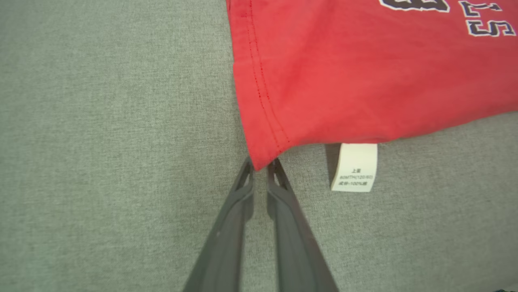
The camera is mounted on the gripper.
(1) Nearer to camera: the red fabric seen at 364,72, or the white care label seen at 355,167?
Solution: The white care label
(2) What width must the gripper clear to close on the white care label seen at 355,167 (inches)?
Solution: 0.9 in
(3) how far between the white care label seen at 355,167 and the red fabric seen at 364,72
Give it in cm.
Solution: 6.7 cm
